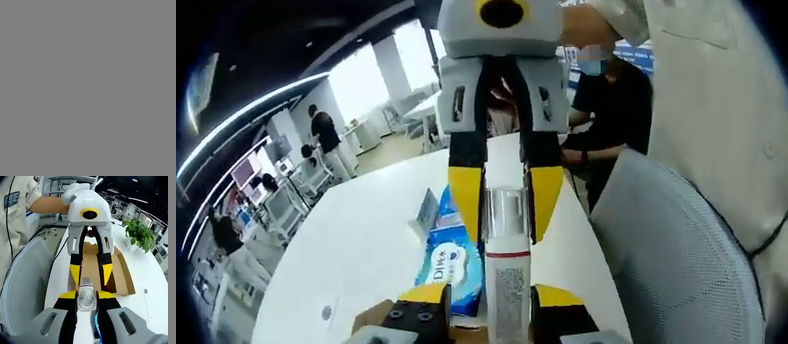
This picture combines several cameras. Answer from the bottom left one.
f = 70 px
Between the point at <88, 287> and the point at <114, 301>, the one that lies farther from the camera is the point at <88, 287>.
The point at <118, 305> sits 63 mm from the camera.
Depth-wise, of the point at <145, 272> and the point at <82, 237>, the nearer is the point at <82, 237>.
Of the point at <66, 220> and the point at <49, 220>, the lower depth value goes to the point at <49, 220>.
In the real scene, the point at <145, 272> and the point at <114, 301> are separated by 616 mm, point to point.
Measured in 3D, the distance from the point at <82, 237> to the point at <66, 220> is 2486 mm.
